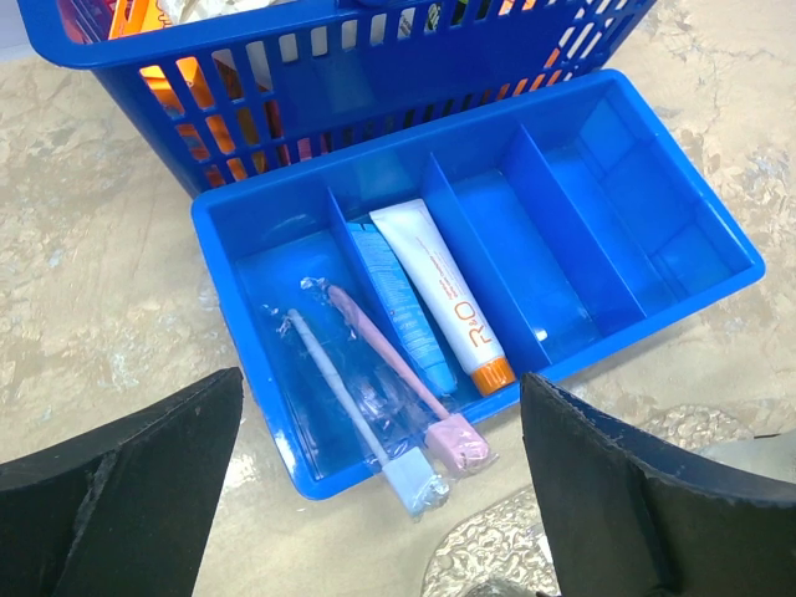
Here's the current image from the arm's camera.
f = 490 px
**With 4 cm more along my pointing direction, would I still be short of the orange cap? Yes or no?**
yes

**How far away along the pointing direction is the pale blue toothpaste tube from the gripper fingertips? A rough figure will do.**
Counting only the direction the gripper points, the pale blue toothpaste tube is ahead of the jaw tips by 15 cm.

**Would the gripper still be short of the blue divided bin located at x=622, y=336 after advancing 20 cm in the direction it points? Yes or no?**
no

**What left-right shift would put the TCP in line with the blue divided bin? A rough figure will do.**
To be in line with the blue divided bin, the fingertips should slide 14 cm to the right.

